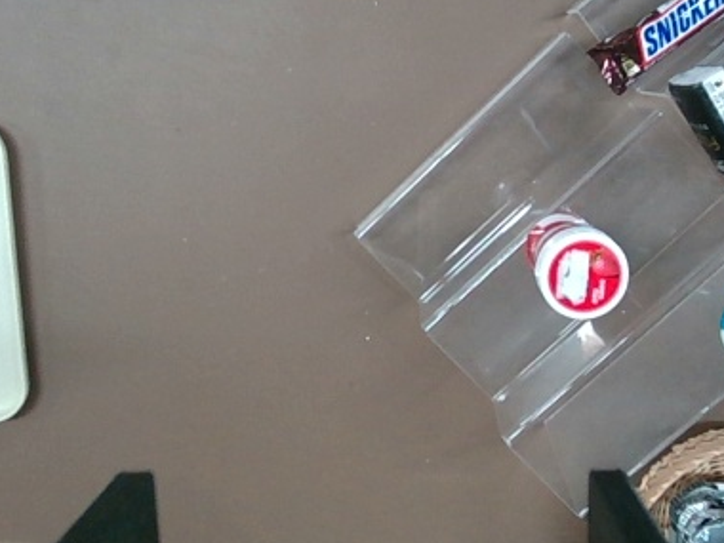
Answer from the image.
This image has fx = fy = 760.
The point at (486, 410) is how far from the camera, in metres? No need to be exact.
about 0.63 m
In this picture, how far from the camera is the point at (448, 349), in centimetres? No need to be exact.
about 61 cm
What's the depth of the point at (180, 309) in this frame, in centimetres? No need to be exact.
about 64 cm
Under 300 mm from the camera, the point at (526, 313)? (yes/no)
no
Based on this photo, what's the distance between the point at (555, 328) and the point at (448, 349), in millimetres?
about 87 mm
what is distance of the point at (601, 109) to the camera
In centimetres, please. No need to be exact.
about 57 cm
